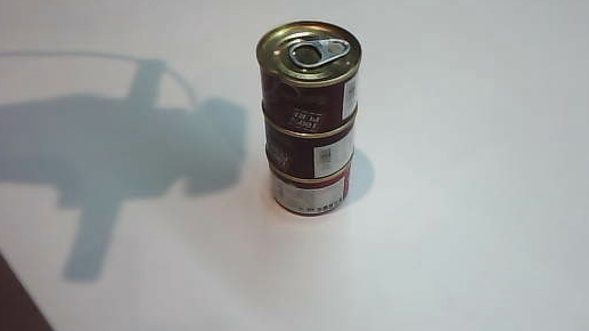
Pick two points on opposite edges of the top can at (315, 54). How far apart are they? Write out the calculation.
Actual size ≈ 5.3 cm
Opposite edges: (256, 54), (360, 54)
Size in pixels = 360 − 256 = 104 px
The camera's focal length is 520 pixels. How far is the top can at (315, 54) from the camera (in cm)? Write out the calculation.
Distance from the camera = focal length × actual size / size in pixels = 520 × 5.3 / 104 = 26.5 cm
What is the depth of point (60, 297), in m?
0.28
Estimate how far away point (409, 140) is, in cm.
37.8
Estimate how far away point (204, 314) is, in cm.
28.1
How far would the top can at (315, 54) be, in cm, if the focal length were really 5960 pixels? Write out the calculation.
Distance from the camera = focal length × actual size / size in pixels = 5960 × 5.3 / 104 = 303.7 cm
